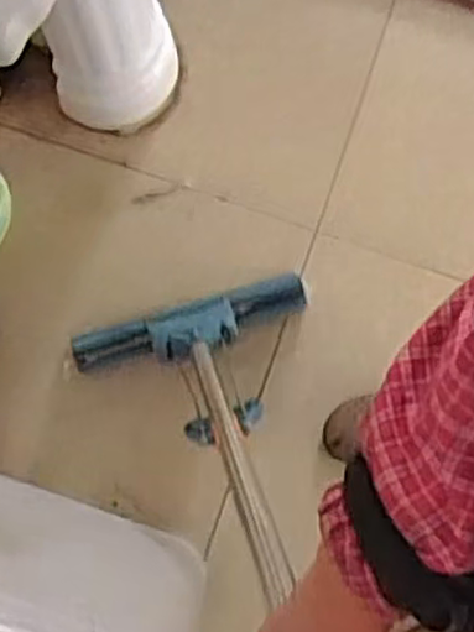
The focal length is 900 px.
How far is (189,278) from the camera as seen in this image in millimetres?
1345

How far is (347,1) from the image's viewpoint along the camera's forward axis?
4.623ft

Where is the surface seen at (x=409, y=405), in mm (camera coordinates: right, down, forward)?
(81, 41, 436)

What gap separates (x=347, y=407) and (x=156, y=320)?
0.292 metres

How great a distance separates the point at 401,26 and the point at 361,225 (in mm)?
333

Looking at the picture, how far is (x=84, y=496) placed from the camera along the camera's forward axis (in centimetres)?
126.2

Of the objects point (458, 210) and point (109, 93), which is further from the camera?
point (458, 210)

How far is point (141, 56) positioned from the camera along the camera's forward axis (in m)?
1.246

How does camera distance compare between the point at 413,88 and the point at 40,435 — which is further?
the point at 413,88

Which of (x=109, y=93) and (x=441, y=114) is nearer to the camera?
(x=109, y=93)

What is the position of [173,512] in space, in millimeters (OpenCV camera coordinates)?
(-88, 269, 1273)

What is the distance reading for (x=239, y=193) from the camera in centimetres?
140.6

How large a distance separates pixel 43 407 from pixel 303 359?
14.79 inches

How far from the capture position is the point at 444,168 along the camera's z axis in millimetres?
1408

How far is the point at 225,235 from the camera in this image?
1.337 meters

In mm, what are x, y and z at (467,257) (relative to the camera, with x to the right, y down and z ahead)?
(345, -89, 1369)

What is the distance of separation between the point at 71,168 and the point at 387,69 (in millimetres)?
522

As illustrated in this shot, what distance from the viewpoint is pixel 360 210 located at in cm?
136.9

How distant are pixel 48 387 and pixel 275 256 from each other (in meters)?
0.382

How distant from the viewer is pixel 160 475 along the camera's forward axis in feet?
4.238

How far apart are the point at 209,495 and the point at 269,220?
0.404 meters
